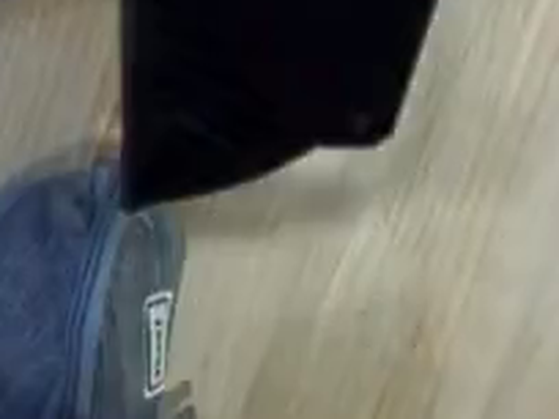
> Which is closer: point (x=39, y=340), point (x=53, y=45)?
point (x=39, y=340)
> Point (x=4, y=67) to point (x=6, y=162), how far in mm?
~37 millimetres
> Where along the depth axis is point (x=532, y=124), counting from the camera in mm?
~415 millimetres
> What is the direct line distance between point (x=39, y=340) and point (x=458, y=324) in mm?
~177 millimetres
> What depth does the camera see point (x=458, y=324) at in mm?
~416 millimetres
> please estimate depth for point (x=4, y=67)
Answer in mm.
~379 millimetres
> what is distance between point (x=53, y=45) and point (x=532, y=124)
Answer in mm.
~190 millimetres
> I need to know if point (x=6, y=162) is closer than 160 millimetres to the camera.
no
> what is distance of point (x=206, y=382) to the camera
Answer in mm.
~401 millimetres
